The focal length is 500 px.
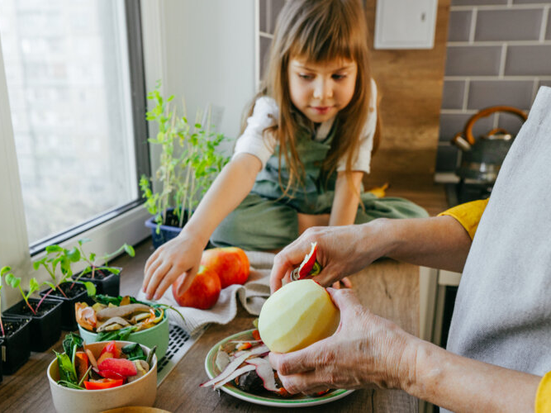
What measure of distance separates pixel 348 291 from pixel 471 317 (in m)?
0.15

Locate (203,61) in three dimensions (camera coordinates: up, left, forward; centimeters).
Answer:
(43, 22, 149)

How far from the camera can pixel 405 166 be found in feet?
6.74

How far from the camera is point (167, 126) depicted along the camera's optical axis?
1222mm

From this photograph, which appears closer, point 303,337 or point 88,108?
point 303,337

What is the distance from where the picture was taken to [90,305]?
842 mm

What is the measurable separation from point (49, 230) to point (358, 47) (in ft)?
2.65

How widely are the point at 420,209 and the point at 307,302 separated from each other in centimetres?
84

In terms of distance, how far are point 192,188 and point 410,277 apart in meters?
0.59

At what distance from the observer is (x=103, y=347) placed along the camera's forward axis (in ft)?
2.18

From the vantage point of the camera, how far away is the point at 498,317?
0.59 metres

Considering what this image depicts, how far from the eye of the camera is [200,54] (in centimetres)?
148

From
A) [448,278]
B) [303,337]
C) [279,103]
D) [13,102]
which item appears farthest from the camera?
[448,278]

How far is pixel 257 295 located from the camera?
939 millimetres

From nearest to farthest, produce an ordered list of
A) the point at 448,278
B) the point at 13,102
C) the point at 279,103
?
the point at 13,102 < the point at 279,103 < the point at 448,278

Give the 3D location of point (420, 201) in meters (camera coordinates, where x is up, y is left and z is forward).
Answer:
(0.02, -0.50, 1.75)

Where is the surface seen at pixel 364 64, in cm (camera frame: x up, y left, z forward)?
(34, -21, 119)

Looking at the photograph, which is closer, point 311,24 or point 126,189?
point 311,24

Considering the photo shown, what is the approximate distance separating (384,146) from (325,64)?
1.01 m

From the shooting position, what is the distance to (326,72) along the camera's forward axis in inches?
43.9

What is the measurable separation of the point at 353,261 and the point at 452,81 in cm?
153

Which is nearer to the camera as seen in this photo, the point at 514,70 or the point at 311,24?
the point at 311,24

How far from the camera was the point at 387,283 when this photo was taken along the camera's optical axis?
3.49ft
